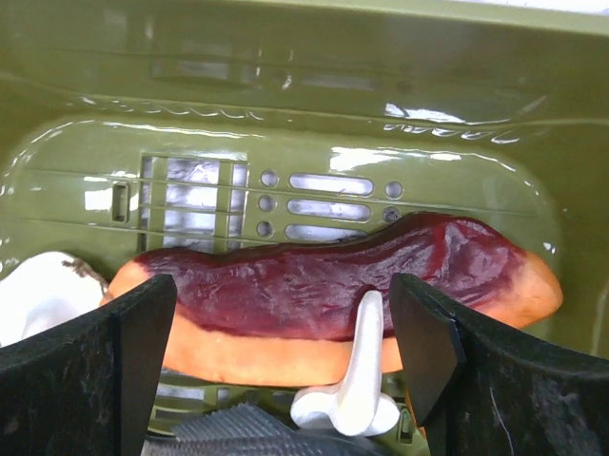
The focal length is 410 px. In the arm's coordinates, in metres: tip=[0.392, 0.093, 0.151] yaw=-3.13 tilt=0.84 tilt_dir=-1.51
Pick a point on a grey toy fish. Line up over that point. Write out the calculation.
Grey toy fish: at (238, 431)
Spot straight below the gripper: (295, 257)
Error right in the image ≈ -0.034 m
Error up in the image ≈ -0.104 m
Image right, in the arm's axes = (cos(yaw), sin(yaw)) = (cos(-3.13), sin(-3.13)) = (-1.000, -0.012)
Image up, in the arm's axes = (-sin(yaw), cos(yaw)) = (0.012, -1.000)
Move = error right × image right + error up × image up = -0.034 × (-1.000, -0.012) + (-0.104) × (0.012, -1.000) = (0.033, 0.104) m
Goal = tip + move = (0.392, 0.093) + (0.033, 0.104) = (0.425, 0.197) m
Distance to move = √(0.033² + 0.104²) = 0.109 m
Lined up to begin with (within 0.02 m)? 0.109 ≥ 0.02, so no
